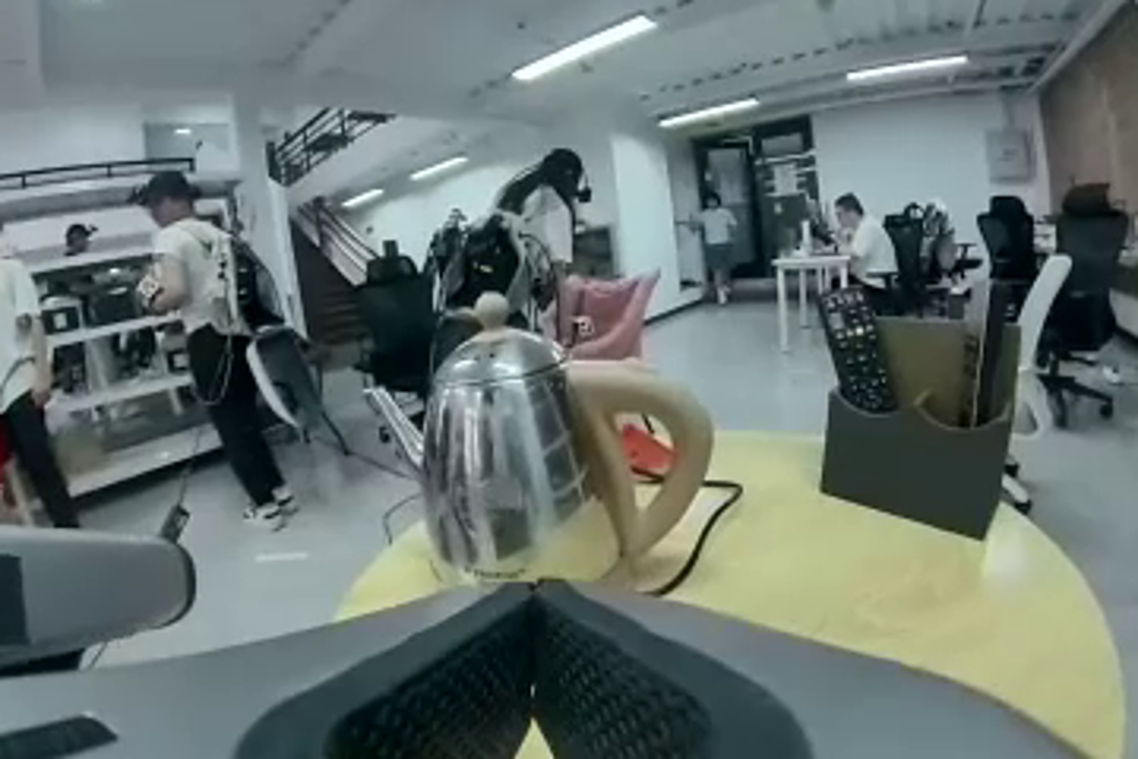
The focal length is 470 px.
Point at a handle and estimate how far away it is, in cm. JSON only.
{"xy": [614, 390], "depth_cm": 30.3}
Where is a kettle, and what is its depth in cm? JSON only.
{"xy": [529, 491], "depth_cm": 29.1}
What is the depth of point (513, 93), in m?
4.883
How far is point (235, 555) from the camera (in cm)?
172.7
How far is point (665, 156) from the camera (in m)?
5.230
